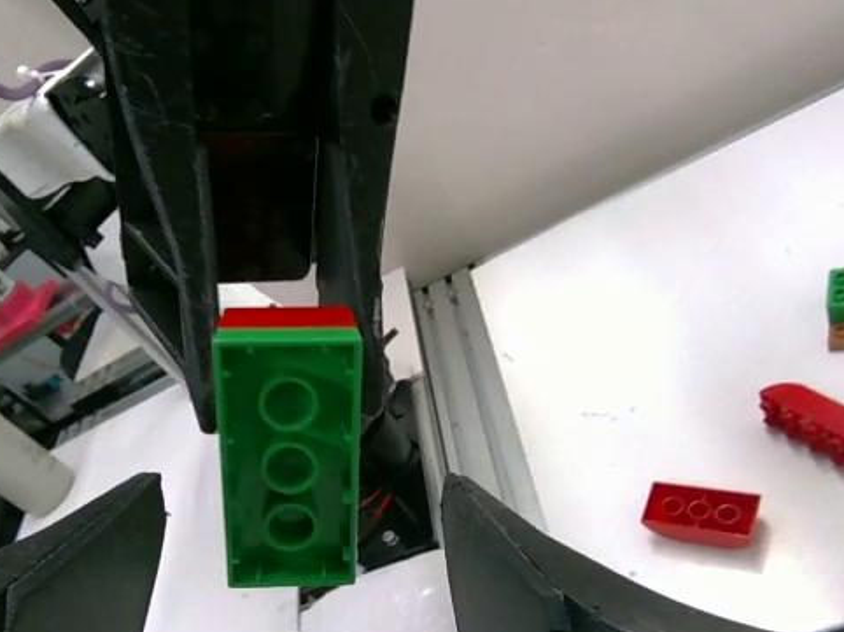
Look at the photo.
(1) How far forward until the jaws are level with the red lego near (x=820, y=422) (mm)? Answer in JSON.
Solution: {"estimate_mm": 175}
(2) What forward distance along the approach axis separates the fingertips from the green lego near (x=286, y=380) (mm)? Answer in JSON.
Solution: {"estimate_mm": 17}
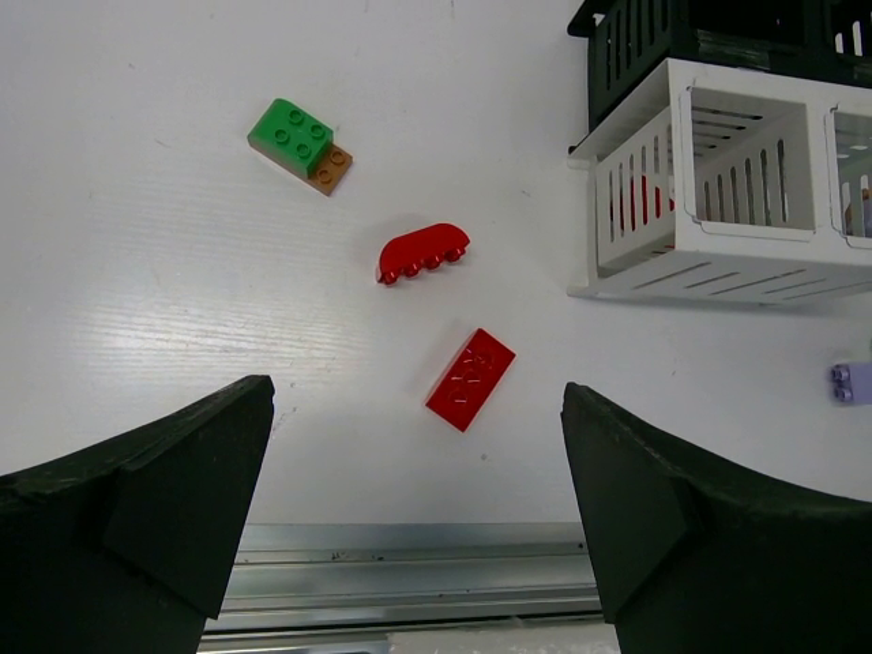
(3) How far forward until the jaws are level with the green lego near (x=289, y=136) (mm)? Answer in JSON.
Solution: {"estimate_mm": 228}
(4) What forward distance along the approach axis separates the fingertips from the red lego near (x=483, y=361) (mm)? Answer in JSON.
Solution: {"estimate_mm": 129}
